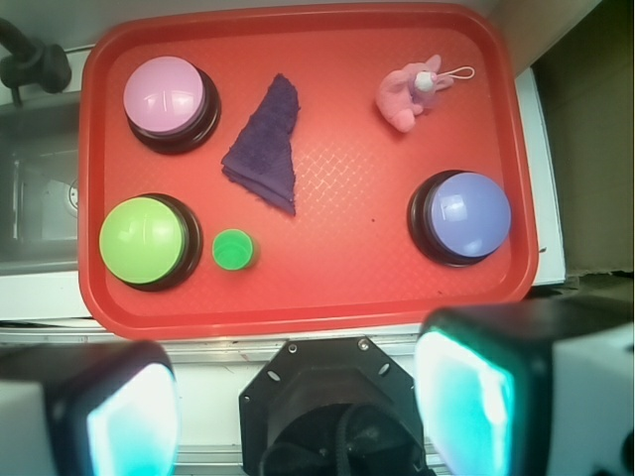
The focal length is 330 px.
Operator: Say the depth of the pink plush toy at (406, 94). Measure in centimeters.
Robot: 28cm
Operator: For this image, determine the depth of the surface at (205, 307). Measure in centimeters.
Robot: 29cm
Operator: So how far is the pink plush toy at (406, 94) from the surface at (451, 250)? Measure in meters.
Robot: 0.14m
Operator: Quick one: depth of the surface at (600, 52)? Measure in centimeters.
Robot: 25cm
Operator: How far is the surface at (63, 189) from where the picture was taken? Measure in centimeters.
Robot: 29cm
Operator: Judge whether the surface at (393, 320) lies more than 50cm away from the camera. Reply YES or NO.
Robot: NO
